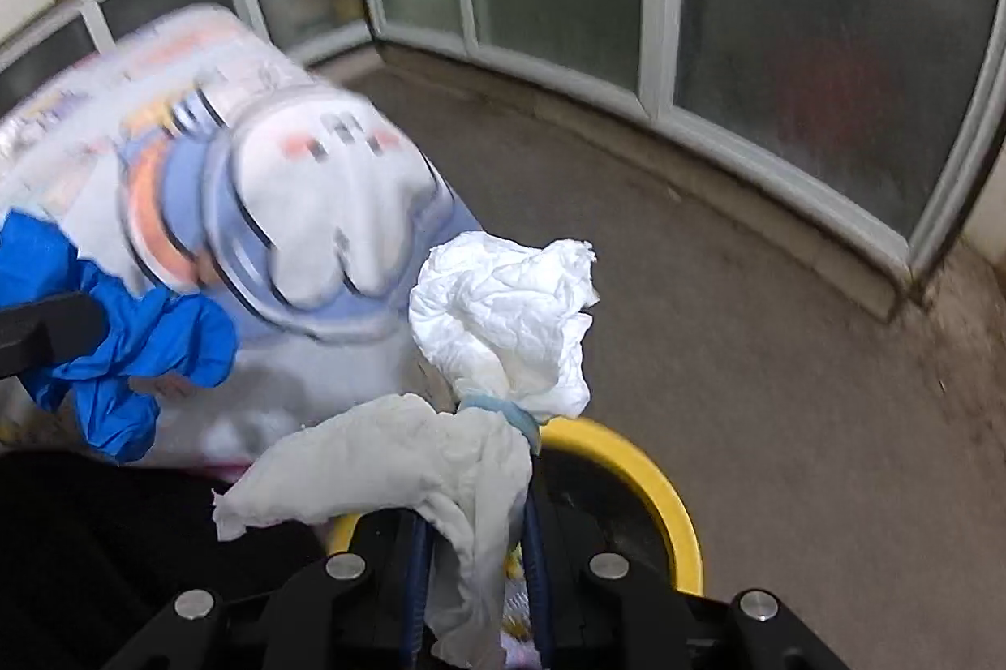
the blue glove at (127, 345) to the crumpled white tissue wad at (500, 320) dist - 10.4 centimetres
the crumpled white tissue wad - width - 5.0 centimetres
